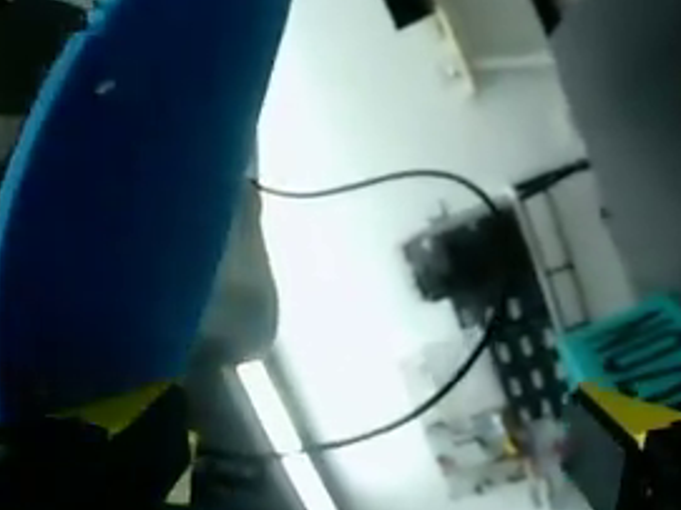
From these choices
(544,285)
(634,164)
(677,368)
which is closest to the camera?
(677,368)

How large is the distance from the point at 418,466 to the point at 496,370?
112.3cm

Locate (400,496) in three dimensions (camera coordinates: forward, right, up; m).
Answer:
(3.631, 0.414, -1.794)

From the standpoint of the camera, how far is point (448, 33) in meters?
2.366

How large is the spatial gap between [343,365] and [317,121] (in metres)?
1.549

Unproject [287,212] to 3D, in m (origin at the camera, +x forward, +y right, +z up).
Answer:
(3.252, -0.325, 0.259)

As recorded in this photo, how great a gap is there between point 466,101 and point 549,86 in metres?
0.498

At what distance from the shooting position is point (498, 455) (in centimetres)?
337.3

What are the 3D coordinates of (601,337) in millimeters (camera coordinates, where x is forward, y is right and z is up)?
(572, 306, -105)

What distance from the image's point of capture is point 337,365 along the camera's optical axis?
11.209 ft

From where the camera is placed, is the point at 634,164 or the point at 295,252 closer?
the point at 634,164

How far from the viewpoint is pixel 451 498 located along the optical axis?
355.7cm

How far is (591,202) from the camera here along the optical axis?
9.392 ft

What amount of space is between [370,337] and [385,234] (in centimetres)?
67.0

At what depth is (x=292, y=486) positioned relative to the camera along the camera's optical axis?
10.234 feet

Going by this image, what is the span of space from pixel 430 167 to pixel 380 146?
1.035ft

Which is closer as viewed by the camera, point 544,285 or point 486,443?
point 544,285

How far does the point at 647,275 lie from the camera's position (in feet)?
2.121

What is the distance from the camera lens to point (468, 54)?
9.434 feet

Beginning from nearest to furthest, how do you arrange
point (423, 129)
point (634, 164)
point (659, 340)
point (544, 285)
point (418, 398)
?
point (659, 340) < point (634, 164) < point (544, 285) < point (423, 129) < point (418, 398)

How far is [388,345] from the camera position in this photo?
3.299 meters

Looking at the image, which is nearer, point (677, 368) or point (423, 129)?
point (677, 368)

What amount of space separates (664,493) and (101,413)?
9.9 cm
